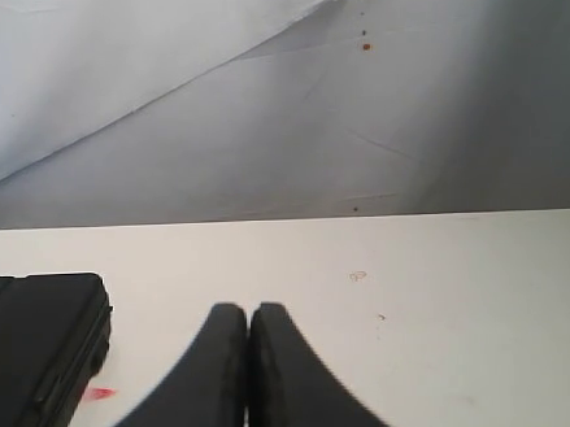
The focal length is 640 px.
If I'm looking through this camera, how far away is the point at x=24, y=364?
Its depth is about 40.3 cm.

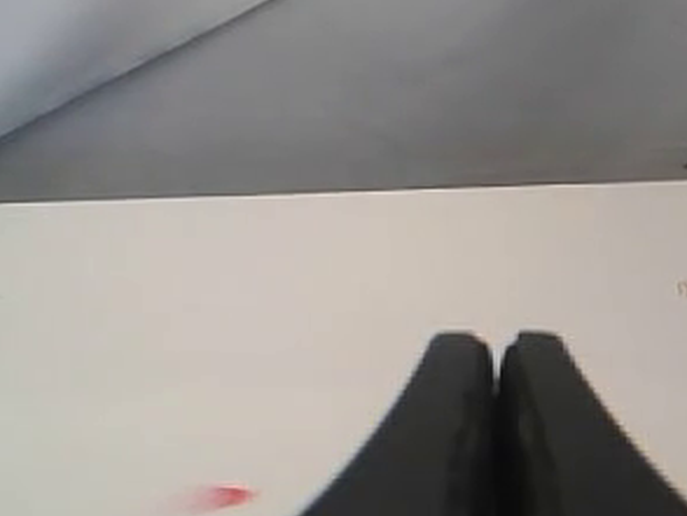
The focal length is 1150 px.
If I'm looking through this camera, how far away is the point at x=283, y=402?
Its depth is about 53.3 cm.

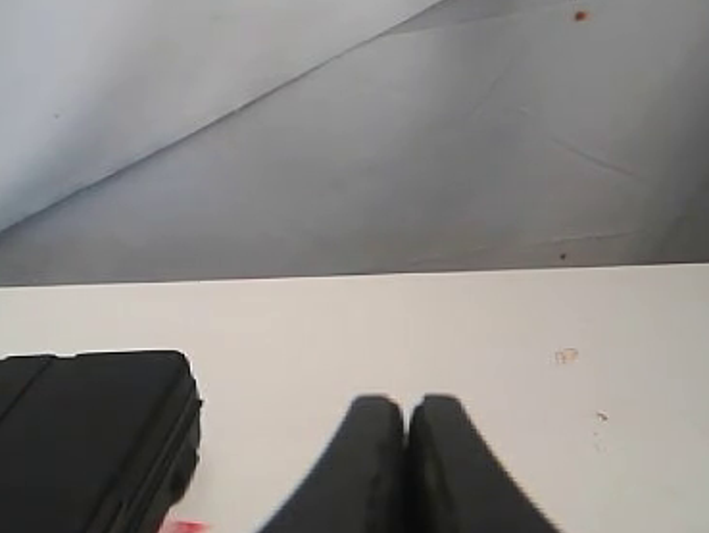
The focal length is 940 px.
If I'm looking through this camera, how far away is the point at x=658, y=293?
Its depth is about 64.4 cm.

